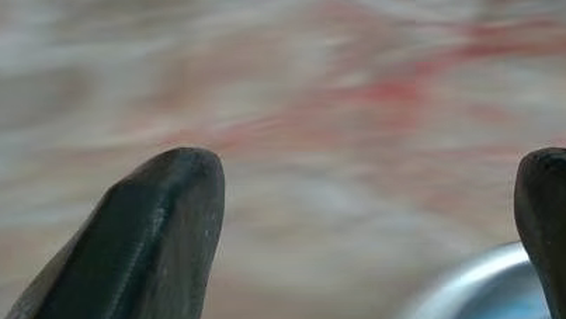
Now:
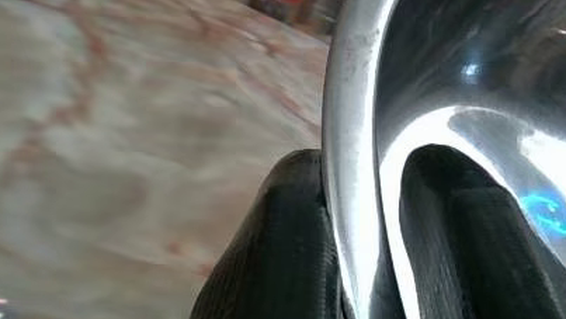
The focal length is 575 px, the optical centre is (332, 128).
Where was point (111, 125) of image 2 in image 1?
[33, 26]
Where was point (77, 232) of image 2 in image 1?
[20, 137]
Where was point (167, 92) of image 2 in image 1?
out of view
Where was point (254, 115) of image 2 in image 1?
out of view
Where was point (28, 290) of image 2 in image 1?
out of view
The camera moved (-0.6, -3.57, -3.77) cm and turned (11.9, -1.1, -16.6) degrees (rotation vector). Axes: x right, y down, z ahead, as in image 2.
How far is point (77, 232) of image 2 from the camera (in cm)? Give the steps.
In image 1: (20, 137)
Lens distortion: small
With the camera's turn undone = (20, 137) rotated by (-11.9, 1.1, 16.6) degrees = (25, 167)
Parallax in y = 167 - 232 = -65 px
Pixels from centre = 167 - 128 = 39 px
Depth = (focal length × move down - pixels from centre × move ahead) / parallax = (575 × (-3.57) - 39 × (-3.77)) / (-65) = (-2052.75 - (-147.03)) / (-65) = -1905.72 / (-65) = 29.3 cm
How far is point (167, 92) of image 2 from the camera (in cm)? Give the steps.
In image 1: out of view, so can't triangulate
Depth by eye ≈ 47.3 cm
